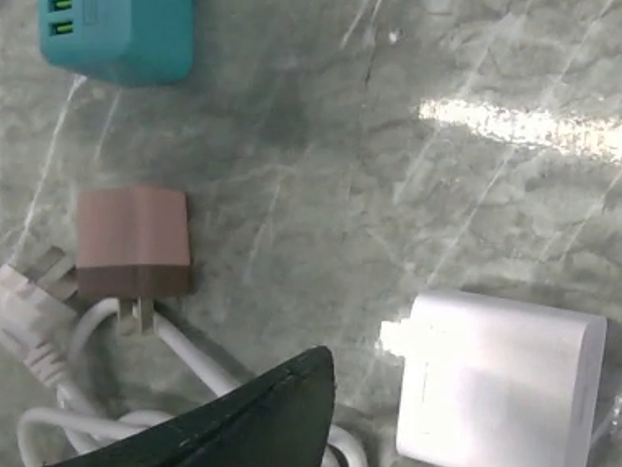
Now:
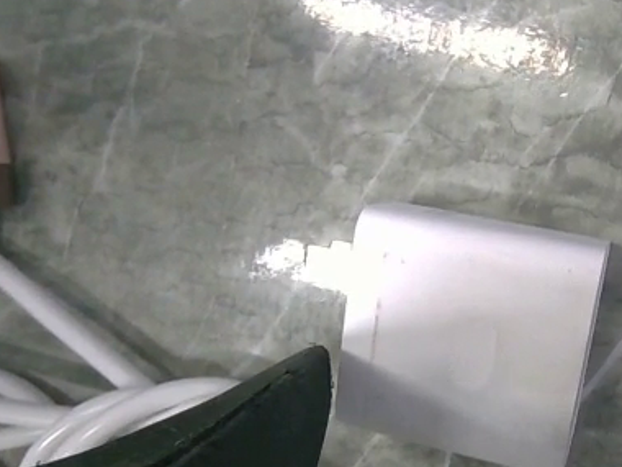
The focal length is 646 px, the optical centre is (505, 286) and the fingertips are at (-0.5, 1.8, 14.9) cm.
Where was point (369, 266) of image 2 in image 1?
[420, 335]
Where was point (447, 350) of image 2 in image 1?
[474, 397]
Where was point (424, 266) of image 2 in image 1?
[459, 335]
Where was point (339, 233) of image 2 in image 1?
[407, 313]
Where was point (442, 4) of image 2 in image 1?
[483, 144]
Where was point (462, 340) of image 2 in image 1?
[484, 390]
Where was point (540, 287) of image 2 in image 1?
[543, 349]
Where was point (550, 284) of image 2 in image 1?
[550, 346]
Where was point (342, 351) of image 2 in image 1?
[401, 398]
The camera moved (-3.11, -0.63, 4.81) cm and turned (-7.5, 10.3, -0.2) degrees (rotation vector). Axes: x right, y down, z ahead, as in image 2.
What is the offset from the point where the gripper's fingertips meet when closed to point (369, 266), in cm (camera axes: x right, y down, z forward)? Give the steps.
In image 1: (420, 335)
Lens distortion: small
With the camera's turn undone = (420, 335) rotated by (7.5, -10.3, 0.2) degrees = (298, 250)
Shift in x = 298 − 369 = -71 px
Pixels from centre = 298 − 505 = -207 px
Depth = (focal length × move right − pixels from centre × move ahead) ÷ shift = (646 × (-3.11) − (-207) × 4.81) ÷ (-71) = (-2009.06 − (-995.67)) ÷ (-71) = -1013.39 ÷ (-71) = 14.3 cm
Right of the camera = (x − centre x) × depth ÷ focal length = (369 − 505) × 14.3 ÷ 646 = -3.0 cm
Down from the camera = (y − centre y) × depth ÷ focal length = (266 − 286) × 14.3 ÷ 646 = -0.4 cm
From the fingertips = (right, down, depth) − fingertips = (-3.0, -0.4, 14.3) − (-0.5, 1.8, 14.9) = (-2.5, -2.2, -0.6) cm
Between the fingers? no
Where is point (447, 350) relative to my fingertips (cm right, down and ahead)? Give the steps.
In image 1: (474, 397)
Lens distortion: small
With the camera's turn undone = (474, 397) rotated by (7.5, -10.3, 0.2) degrees = (356, 313)
Shift in x = 356 − 447 = -91 px
Pixels from centre = 356 − 505 = -149 px
Depth = (focal length × move right − pixels from centre × move ahead) ÷ shift = (646 × (-3.11) − (-149) × 4.81) ÷ (-91) = (-2009.06 − (-716.69)) ÷ (-91) = -1292.37 ÷ (-91) = 14.2 cm
Right of the camera = (x − centre x) × depth ÷ focal length = (447 − 505) × 14.2 ÷ 646 = -1.3 cm
Down from the camera = (y − centre y) × depth ÷ focal length = (350 − 286) × 14.2 ÷ 646 = 1.4 cm
From the fingertips = (right, down, depth) − fingertips = (-1.3, 1.4, 14.2) − (-0.5, 1.8, 14.9) = (-0.8, -0.4, -0.7) cm
Between the fingers? yes
